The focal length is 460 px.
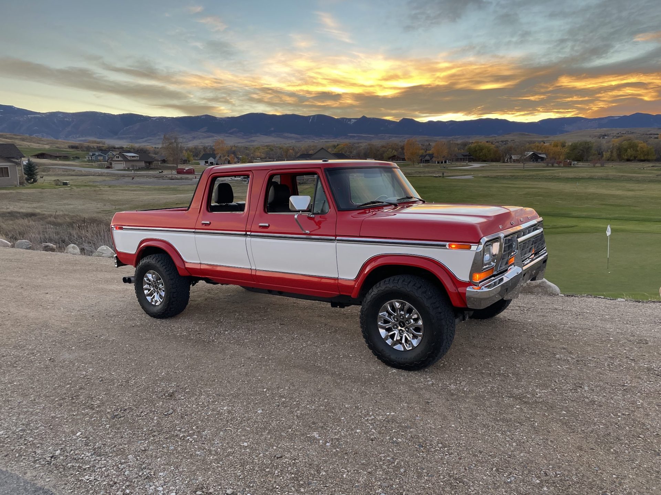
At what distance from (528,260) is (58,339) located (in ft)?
21.6

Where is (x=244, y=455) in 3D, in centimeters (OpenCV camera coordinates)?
(-71, 173, 380)

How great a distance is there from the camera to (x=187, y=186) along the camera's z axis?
63000mm

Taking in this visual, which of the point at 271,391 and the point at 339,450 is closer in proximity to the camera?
the point at 339,450

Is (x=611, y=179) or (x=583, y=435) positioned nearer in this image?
(x=583, y=435)

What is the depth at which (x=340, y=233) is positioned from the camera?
17.6 feet

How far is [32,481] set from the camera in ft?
11.6

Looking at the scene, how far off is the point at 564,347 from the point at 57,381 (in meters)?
6.22

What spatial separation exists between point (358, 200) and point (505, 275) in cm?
193

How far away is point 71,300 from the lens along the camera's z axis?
28.7ft

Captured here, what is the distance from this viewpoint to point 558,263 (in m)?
15.5

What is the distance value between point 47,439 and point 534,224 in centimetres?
583

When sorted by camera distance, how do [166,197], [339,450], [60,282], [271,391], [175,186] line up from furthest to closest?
[175,186] → [166,197] → [60,282] → [271,391] → [339,450]

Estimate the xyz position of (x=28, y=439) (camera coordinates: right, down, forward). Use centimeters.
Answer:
(-271, 173, 411)

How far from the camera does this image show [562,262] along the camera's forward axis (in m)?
15.7

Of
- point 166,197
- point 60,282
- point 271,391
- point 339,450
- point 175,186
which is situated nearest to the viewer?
point 339,450

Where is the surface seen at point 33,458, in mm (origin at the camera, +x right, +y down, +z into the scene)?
(-2482, 1765, 3840)

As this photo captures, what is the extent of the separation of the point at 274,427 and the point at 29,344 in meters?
4.36

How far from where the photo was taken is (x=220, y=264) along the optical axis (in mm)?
6633

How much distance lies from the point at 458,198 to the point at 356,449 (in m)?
44.7

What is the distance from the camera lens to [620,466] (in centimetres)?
355

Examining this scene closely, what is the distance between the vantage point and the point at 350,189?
5699 mm

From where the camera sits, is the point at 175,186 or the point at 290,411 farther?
the point at 175,186
